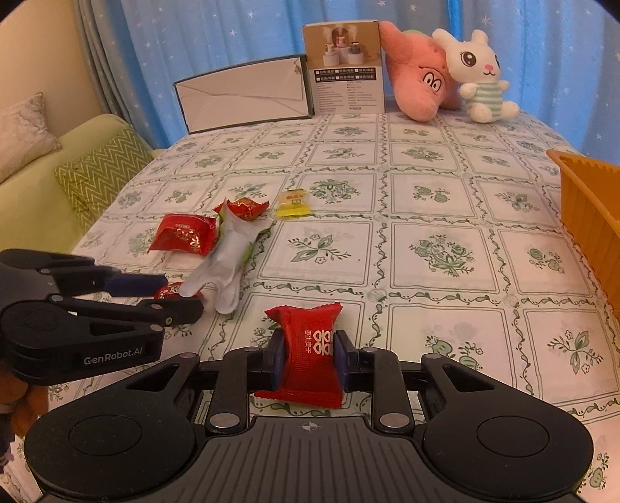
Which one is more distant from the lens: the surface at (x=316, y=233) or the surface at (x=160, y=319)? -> the surface at (x=316, y=233)
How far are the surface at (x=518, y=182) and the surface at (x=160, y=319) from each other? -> 37.6 cm
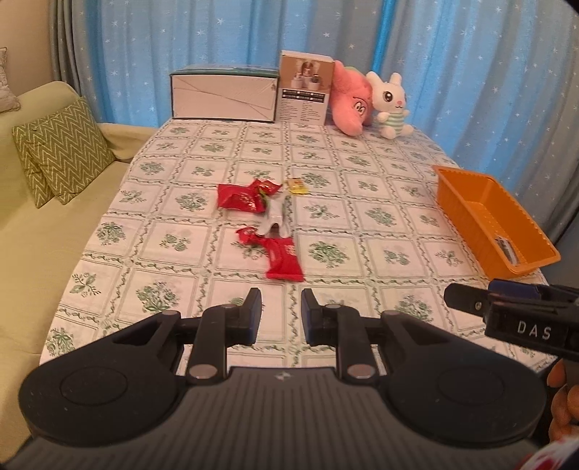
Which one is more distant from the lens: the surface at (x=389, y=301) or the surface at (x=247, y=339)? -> the surface at (x=389, y=301)
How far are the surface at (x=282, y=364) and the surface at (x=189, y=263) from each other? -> 16.3 cm
